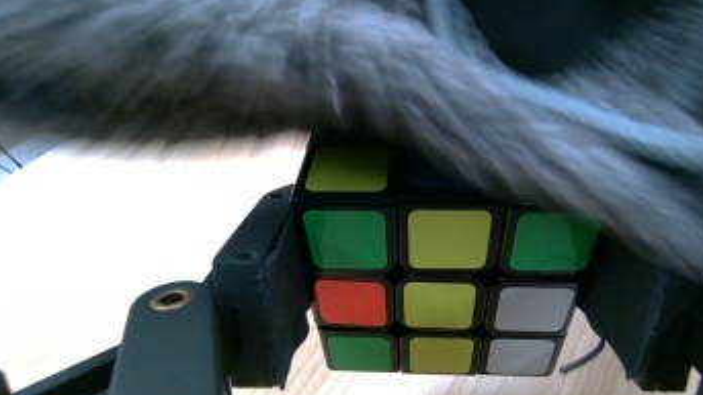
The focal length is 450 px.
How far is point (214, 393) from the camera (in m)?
0.05
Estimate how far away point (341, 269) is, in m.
0.09
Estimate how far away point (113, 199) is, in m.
0.33
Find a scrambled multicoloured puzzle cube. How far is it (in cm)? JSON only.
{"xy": [447, 269], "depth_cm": 8.9}
